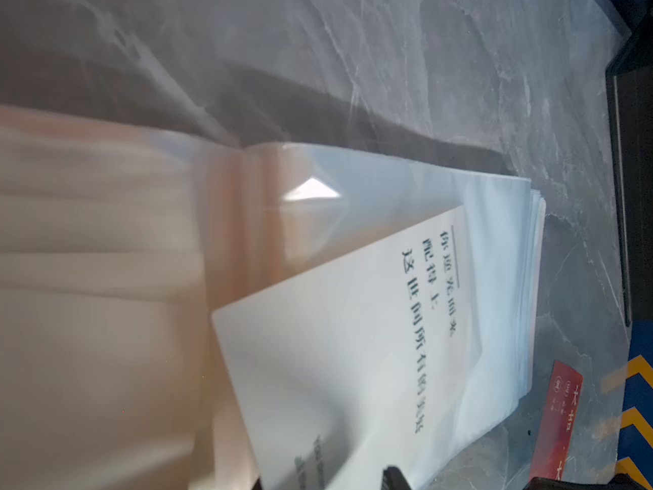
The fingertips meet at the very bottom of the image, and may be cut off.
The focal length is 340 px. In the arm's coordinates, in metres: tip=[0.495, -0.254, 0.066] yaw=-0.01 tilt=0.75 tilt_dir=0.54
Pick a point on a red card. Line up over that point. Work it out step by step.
Red card: pixel (554, 434)
Where the gripper would land: (289, 448)
Error right in the image ≈ 0.306 m
Error up in the image ≈ -0.103 m (measured parallel to the ground, though from here the point appears above the landing spot)
Image right, in the arm's axes = (cos(yaw), sin(yaw)) = (cos(-0.01), sin(-0.01)) = (1.000, -0.010)
Image up, in the arm's axes = (-sin(yaw), cos(yaw)) = (0.010, 1.000)
Move = error right × image right + error up × image up = 0.306 × (1.000, -0.010) + (-0.103) × (0.010, 1.000) = (0.305, -0.106) m
New position = tip + move = (0.495, -0.254) + (0.305, -0.106) = (0.800, -0.360) m
Length of the move = √(0.305² + (-0.106)²) = 0.323 m
Lined up to begin with (within 0.02 m)? 0.323 ≥ 0.02, so no
